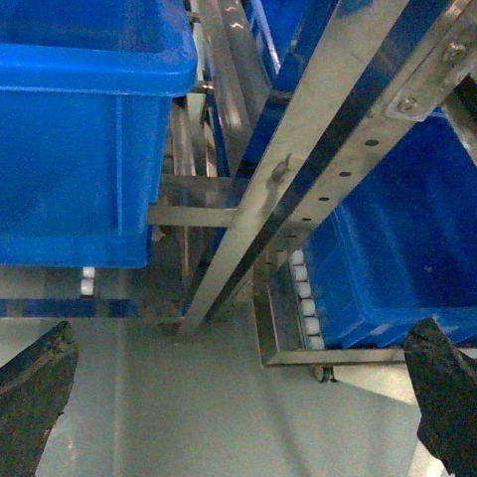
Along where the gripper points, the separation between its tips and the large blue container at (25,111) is 5.2 inches.
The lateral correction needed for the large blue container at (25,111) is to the left.
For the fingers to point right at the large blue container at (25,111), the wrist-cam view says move up.
